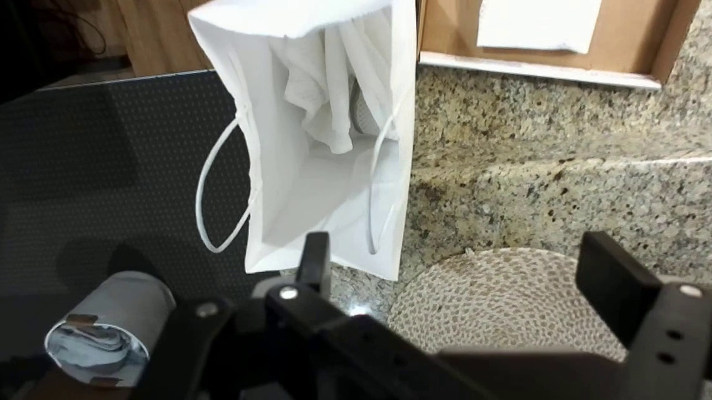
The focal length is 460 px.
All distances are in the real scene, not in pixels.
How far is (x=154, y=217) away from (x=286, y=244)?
1481 mm

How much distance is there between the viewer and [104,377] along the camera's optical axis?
4.927 feet

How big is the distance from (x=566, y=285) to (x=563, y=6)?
372 mm

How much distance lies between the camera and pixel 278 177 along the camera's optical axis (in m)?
0.445

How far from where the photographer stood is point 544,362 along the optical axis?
0.094 meters

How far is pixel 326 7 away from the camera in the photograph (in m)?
0.349

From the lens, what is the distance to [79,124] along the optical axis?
5.283 feet

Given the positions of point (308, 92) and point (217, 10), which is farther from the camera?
point (308, 92)

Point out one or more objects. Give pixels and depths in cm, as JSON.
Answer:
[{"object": "tray", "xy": [532, 71], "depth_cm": 59.7}]

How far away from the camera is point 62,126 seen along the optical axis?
1624 millimetres

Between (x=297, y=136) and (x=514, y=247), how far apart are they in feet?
1.074

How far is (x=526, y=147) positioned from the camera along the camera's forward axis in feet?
2.102

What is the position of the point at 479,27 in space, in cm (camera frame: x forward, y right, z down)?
(58.8, 15.9, -22.2)

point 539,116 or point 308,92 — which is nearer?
point 308,92

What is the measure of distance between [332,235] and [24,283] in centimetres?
208.3

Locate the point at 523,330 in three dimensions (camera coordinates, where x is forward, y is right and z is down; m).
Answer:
(0.689, 0.255, 0.199)

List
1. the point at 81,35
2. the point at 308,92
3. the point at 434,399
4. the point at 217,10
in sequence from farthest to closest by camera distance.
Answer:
the point at 81,35, the point at 308,92, the point at 217,10, the point at 434,399

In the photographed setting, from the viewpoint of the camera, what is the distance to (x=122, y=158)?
1.644 meters
